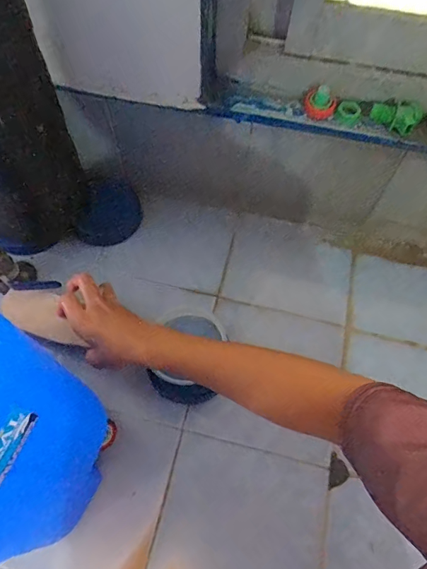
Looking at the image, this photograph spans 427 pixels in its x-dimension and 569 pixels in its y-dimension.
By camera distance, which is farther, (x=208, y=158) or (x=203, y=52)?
(x=208, y=158)

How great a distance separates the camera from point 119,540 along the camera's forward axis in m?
0.484

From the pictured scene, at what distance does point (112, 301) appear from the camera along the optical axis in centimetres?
52.7

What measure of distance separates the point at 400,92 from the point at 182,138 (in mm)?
286

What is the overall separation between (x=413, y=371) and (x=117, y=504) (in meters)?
0.440

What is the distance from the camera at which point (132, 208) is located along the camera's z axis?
0.658 meters

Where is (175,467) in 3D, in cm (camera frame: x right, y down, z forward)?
(-4.9, 23.7, 52.4)

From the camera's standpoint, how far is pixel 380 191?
1.973 feet

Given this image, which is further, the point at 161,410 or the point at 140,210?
the point at 140,210

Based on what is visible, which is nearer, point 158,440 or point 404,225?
point 158,440

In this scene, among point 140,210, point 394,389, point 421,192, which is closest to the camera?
point 394,389

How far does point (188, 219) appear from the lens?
0.659 meters

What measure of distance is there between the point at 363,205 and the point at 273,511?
1.489 ft

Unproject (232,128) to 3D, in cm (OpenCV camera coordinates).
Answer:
(2.5, -21.0, 54.7)

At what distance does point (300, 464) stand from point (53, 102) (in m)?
0.589

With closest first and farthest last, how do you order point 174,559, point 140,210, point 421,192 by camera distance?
1. point 174,559
2. point 421,192
3. point 140,210

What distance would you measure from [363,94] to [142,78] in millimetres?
281

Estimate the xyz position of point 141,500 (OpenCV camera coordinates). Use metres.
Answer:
(-0.089, 0.269, 0.504)

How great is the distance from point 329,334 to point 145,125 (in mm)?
408

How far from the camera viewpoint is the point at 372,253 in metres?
0.716

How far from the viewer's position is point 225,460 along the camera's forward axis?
0.528m

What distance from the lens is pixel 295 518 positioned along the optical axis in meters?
0.499

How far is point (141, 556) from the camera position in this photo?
48.0 centimetres
